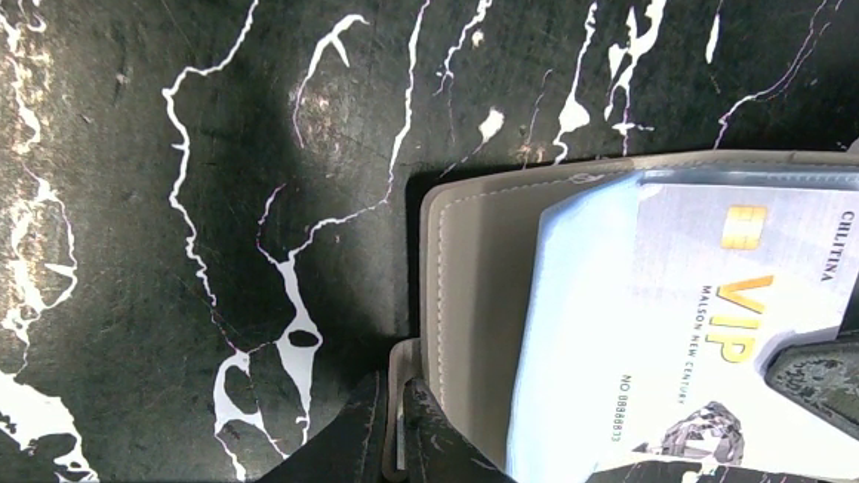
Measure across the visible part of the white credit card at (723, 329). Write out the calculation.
Real size ~ 5.7 cm
Opposite edges: (611, 325), (836, 334)
Apparent size = sqrt((836 - 611)**2 + (334 - 325)**2) = 225 px
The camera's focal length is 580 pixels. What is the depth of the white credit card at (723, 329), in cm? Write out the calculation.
Distance = focal length * real size / apparent size = 580 * 5.7 / 225 = 14.7 cm
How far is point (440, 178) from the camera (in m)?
0.131
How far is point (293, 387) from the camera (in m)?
0.144
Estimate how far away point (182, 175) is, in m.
0.114
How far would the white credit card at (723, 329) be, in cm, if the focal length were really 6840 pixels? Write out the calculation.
Distance = focal length * real size / apparent size = 6840 * 5.7 / 225 = 173.3 cm
